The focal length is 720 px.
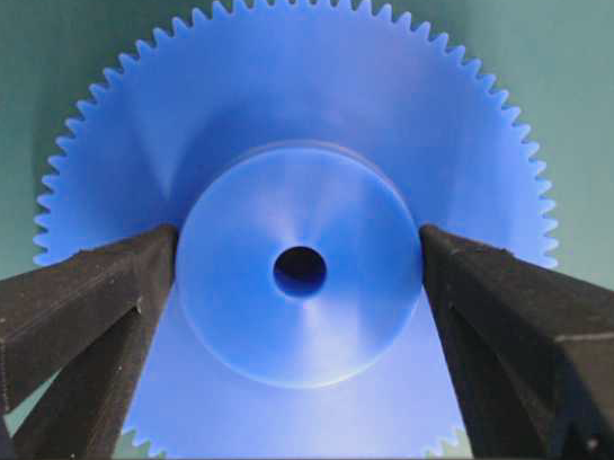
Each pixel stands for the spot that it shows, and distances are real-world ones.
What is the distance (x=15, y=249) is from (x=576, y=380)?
5.42 inches

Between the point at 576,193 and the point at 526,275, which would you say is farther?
the point at 576,193

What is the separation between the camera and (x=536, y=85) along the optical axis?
0.585 ft

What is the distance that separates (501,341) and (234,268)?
0.067 metres

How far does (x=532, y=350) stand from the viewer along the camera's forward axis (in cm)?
10.6

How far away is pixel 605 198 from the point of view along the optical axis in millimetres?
184

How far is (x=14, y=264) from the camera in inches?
7.12

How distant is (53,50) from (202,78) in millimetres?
36

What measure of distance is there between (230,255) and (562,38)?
0.319ft

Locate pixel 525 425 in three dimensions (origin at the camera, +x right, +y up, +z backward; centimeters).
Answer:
(3.8, -3.4, -12.7)

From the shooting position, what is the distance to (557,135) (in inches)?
7.10

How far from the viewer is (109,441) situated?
129 mm

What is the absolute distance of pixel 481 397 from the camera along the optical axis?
13.2 centimetres

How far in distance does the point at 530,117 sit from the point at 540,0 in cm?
2.9

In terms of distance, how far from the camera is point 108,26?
16.7cm

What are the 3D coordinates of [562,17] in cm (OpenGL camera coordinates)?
(6.3, 5.2, -17.5)

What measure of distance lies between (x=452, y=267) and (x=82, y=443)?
0.074m

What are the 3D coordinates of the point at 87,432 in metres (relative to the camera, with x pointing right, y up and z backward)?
(-0.038, -0.035, -0.125)

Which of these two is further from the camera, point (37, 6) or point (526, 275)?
point (37, 6)

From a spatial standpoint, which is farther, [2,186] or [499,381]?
[2,186]

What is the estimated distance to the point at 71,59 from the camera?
6.61 inches
